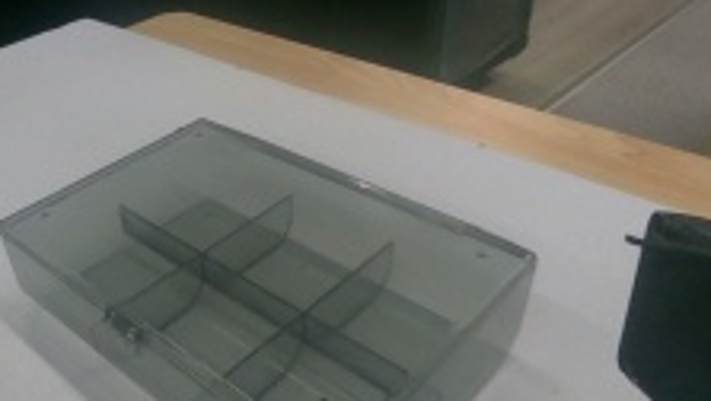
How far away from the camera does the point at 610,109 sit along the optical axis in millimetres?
1946

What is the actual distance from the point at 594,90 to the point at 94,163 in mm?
1835

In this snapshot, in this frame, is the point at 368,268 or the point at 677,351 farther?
the point at 368,268

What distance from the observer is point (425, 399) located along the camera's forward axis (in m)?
0.226

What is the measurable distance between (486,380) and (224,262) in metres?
0.120

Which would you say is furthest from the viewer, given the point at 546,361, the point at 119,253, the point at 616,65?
the point at 616,65

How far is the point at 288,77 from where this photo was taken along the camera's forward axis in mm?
564

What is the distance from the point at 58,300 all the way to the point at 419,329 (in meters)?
0.150

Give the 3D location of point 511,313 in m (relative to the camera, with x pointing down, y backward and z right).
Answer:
(0.042, -0.264, 0.055)

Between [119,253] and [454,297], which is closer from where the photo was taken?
[454,297]

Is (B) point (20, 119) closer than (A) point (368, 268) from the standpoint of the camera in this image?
No

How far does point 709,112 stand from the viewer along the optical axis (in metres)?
1.947

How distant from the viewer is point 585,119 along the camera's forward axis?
189.6 centimetres

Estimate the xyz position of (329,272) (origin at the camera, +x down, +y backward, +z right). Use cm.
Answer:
(3.4, -32.7, -1.3)

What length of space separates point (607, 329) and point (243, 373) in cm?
15.6

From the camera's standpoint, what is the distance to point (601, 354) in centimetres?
29.6

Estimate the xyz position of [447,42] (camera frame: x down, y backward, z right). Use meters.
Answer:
(-0.377, -1.758, 0.210)

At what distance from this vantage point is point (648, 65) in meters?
2.200

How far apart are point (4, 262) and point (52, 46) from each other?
30.7 cm

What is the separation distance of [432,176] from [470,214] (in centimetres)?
4.1

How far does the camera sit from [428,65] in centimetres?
169.2

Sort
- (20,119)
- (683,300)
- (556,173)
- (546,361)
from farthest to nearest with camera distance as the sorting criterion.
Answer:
(20,119) → (556,173) → (546,361) → (683,300)

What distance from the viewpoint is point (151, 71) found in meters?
0.529
